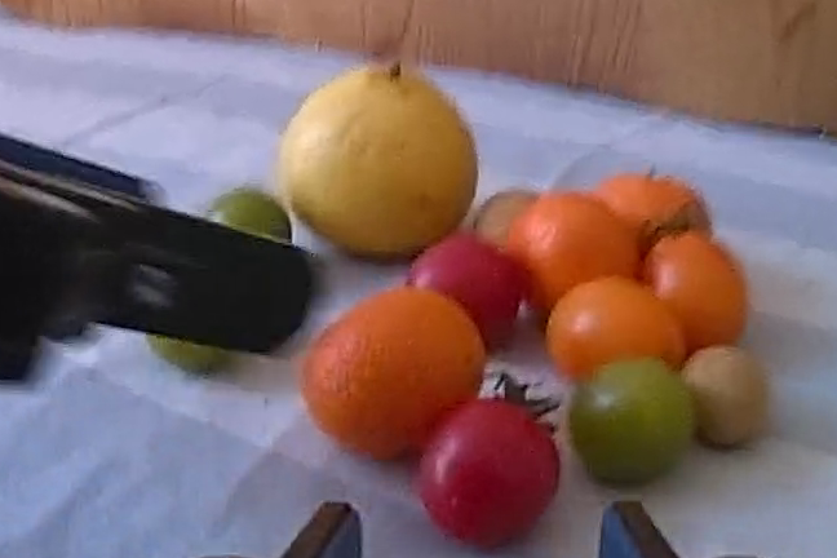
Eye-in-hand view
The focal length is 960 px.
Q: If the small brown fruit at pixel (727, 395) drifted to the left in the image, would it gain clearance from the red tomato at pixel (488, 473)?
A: no
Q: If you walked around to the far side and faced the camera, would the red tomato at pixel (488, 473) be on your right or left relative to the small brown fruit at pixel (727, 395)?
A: right
